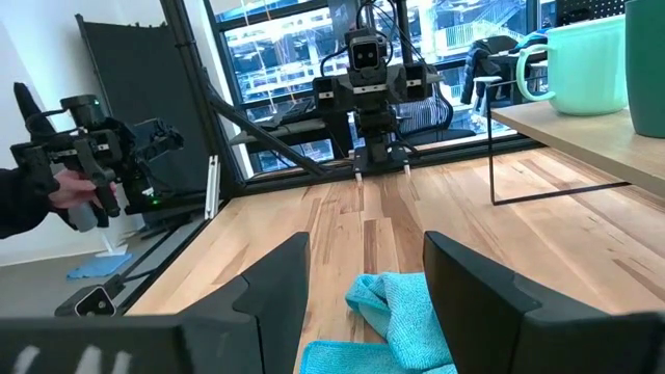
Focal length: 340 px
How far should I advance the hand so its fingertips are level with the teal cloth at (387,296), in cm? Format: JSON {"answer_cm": 13.7}
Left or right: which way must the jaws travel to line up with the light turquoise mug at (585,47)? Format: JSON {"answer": "right"}
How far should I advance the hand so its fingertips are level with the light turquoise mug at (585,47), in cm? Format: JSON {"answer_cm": 25.5}
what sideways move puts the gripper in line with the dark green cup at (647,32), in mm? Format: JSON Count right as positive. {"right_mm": 213}
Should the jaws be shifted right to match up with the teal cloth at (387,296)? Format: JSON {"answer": true}
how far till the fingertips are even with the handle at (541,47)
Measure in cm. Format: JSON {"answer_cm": 28.8}
